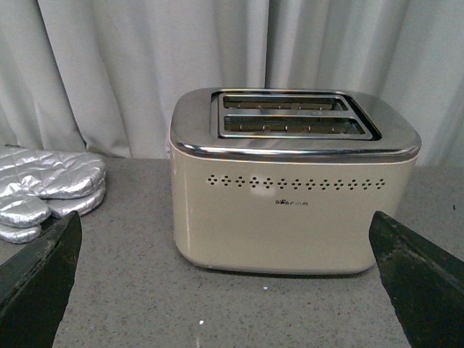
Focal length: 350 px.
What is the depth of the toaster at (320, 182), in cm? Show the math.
Real size ≈ 22.7 cm
Endpoints: (172, 178), (406, 185)
Size in the image = √((406 − 172)² + (185 − 178)²) = 234 px
Depth = focal length × real size ÷ size in the image = 350 × 22.7 ÷ 234 = 34.0 cm
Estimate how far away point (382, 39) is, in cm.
51.4
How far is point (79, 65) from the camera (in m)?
0.54
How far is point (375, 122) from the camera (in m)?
0.36
